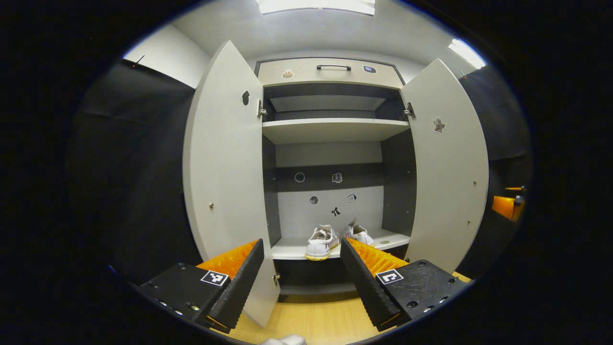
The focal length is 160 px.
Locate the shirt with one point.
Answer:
No shirt in view, so I can't say.
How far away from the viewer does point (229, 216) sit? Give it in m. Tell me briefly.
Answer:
Point (229, 216) sits about 0.223 m away.
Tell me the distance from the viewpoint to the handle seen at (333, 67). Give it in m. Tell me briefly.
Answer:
0.376 m, roughly.
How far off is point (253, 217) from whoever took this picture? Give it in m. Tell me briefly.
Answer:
Point (253, 217) sits about 0.330 m away.
